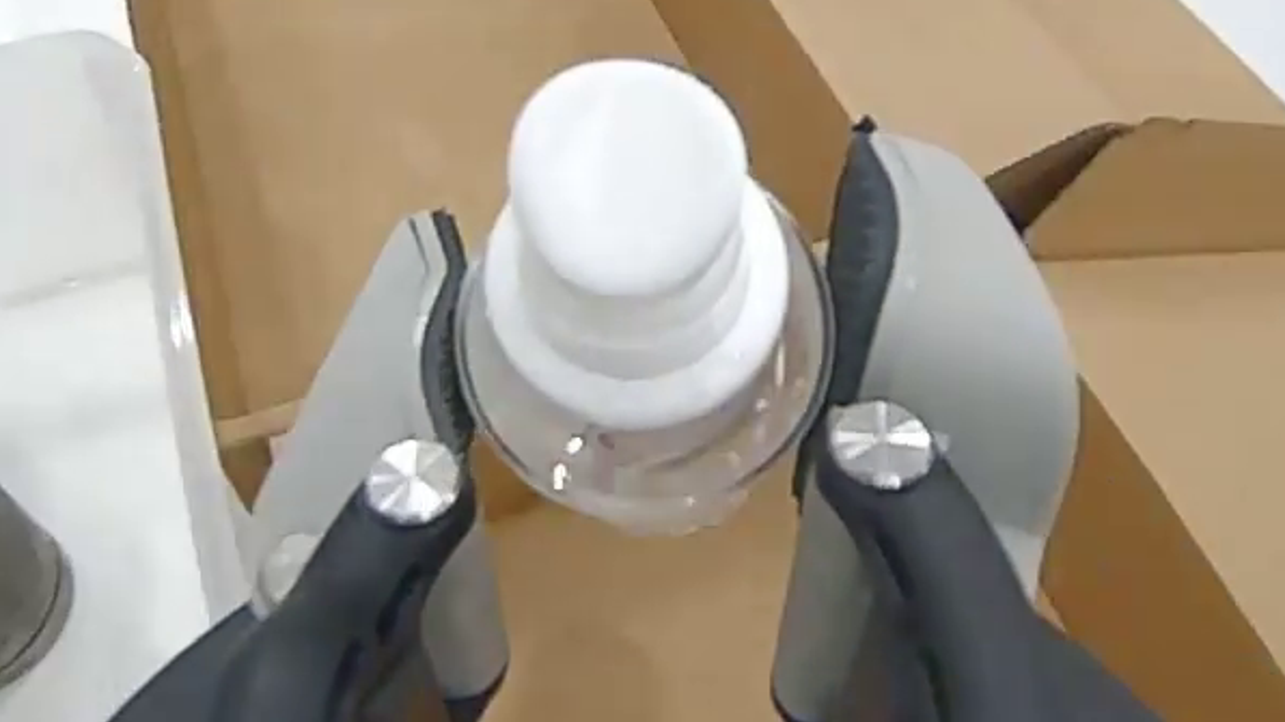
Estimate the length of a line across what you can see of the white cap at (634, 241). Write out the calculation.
Real size ≈ 3.3 cm
Edges: (634, 61), (634, 429)
Apparent size = 429 - 61 = 368 px
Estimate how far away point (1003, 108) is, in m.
0.41
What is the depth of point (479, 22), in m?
0.45
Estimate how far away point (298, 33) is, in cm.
43.8
